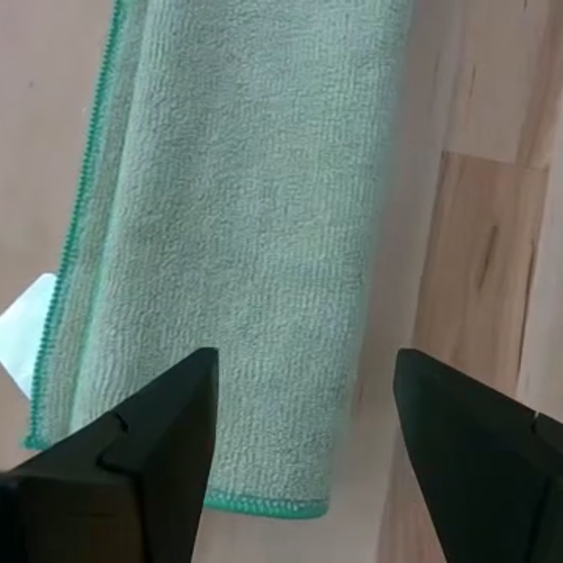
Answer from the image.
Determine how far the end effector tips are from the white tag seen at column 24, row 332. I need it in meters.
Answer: 0.122 m
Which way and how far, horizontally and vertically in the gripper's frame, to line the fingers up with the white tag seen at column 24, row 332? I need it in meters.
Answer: left: 0.099 m, down: 0.022 m
